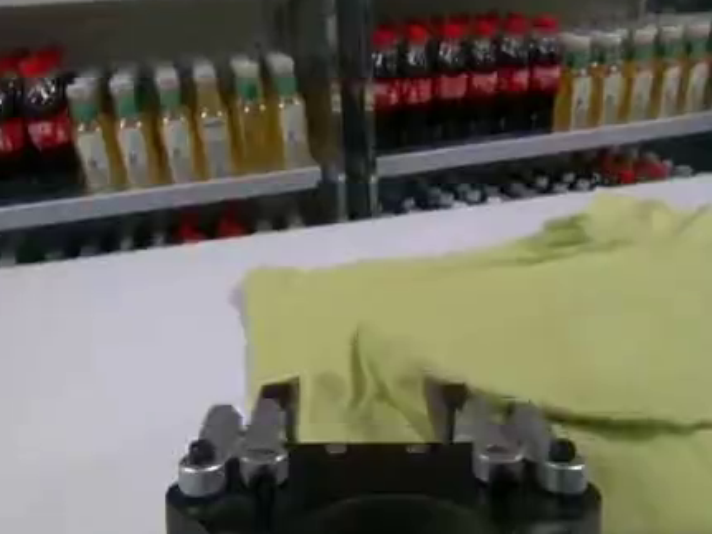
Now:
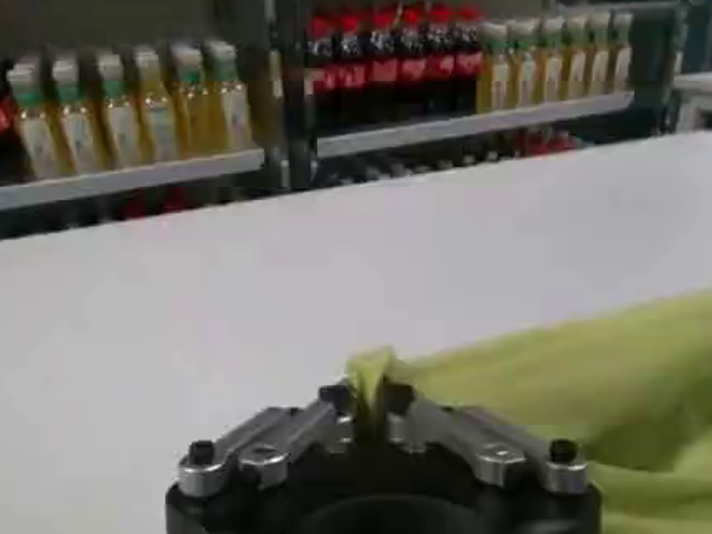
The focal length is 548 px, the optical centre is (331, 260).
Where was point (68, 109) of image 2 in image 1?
[124, 123]
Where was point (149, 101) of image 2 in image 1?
[205, 116]
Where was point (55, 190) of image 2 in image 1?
[110, 205]
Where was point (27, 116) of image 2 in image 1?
[83, 130]
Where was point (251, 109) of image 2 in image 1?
[309, 125]
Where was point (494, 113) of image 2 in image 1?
[574, 132]
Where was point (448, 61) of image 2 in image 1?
[523, 76]
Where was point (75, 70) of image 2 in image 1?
[132, 84]
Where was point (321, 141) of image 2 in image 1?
[381, 159]
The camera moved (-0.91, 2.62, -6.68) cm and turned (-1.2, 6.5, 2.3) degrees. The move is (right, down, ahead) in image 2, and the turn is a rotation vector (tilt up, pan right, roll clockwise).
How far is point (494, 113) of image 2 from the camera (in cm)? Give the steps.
Same point in image 1: (574, 132)
Lens distortion: small
Corrected for the turn = (574, 132) rotated by (1.2, -6.5, -2.3) degrees = (499, 117)
Disparity in x = 499 − 494 = 5 px, too small to triangulate
Depth ≈ 128.0 cm
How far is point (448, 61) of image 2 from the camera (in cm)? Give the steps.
Same point in image 1: (523, 76)
Lens distortion: small
Corrected for the turn = (523, 76) rotated by (1.2, -6.5, -2.3) degrees = (449, 63)
Disparity in y = 63 − 61 = 2 px, too small to triangulate
Depth ≈ 121.3 cm
